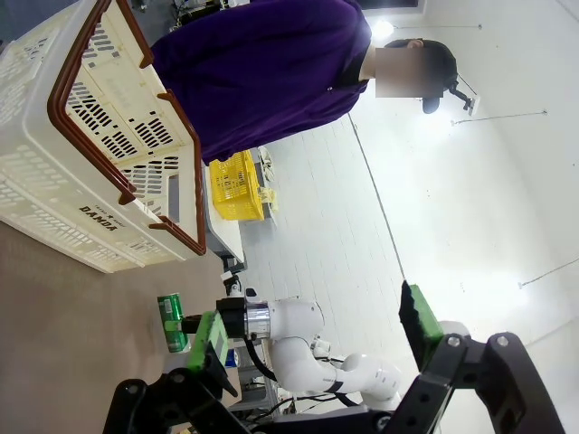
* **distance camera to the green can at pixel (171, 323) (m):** 0.66
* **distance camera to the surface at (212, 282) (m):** 1.18
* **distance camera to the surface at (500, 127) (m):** 4.51
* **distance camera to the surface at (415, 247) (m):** 4.36
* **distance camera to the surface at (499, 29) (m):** 3.85
